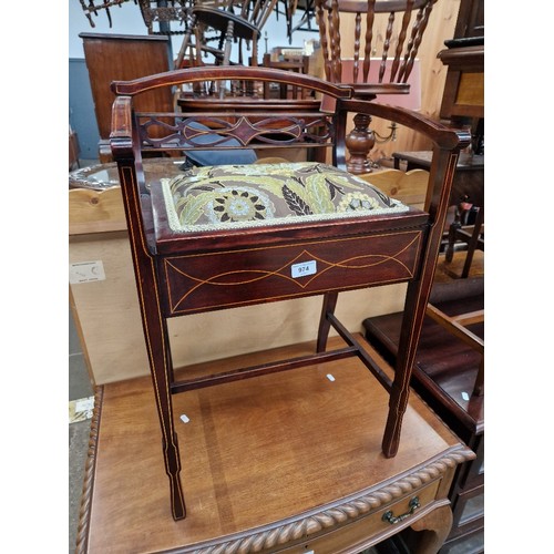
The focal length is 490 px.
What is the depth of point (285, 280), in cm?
79.9
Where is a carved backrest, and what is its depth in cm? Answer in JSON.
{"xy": [236, 116], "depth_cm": 103.8}
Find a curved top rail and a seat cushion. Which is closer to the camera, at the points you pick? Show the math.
Curved top rail: pixel (224, 77), depth ≈ 94.2 cm
Seat cushion: pixel (269, 195), depth ≈ 81.8 cm
Compare the depths: 81.8 < 94.2
Answer: seat cushion
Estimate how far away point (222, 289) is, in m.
0.778
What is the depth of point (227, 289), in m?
0.780
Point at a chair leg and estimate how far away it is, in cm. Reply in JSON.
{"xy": [153, 342], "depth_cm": 79.5}
